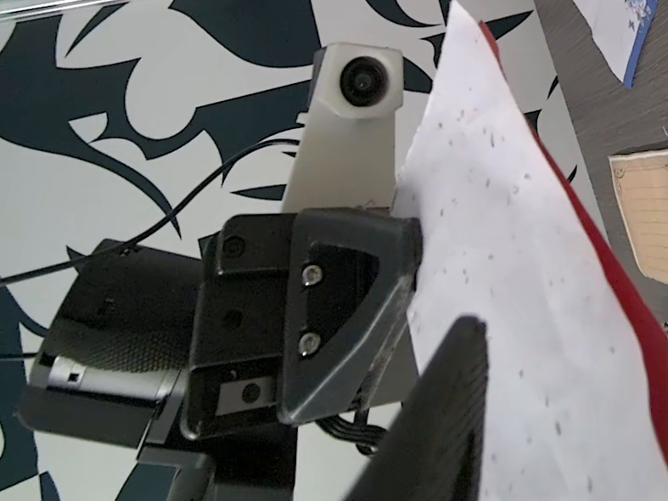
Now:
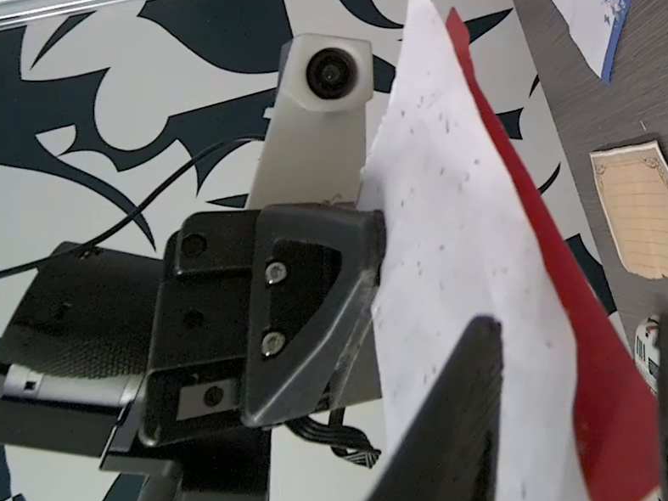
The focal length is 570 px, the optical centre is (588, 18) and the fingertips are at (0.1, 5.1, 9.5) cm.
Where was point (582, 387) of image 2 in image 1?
[652, 390]
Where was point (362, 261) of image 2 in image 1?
[400, 266]
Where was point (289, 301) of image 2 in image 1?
[324, 302]
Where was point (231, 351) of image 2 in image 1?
[269, 349]
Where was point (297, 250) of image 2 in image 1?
[333, 253]
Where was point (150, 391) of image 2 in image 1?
[192, 387]
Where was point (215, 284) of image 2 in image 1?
[253, 284]
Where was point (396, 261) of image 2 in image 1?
[436, 268]
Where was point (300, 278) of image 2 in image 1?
[335, 281]
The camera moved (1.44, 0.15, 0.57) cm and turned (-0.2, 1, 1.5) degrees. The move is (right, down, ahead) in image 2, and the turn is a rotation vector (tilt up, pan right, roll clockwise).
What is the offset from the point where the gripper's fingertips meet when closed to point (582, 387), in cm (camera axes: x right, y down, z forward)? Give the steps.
Same point in image 1: (652, 390)
Lens distortion: small
Corrected for the turn = (652, 390) rotated by (0.2, -1, -1.5) degrees = (651, 385)
Disparity in x = 651 - 582 = 69 px
Pixels from centre = 651 - 588 = 63 px
Depth = (focal length · move right - pixels from centre · move ahead) / disparity = (570 · 1.44 - 63 · 0.57) / 69 = (820.8 - 35.91) / 69 = 784.89 / 69 = 11.4 cm
Right of the camera ≈ -0.1 cm
Down from the camera ≈ 6.9 cm
From the fingertips = (right, down, depth) - fingertips = (-0.1, 6.9, 11.4) - (0.1, 5.1, 9.5) = (-0.2, 1.8, 1.9) cm
If I closed now, would that point be between the fingertips? no
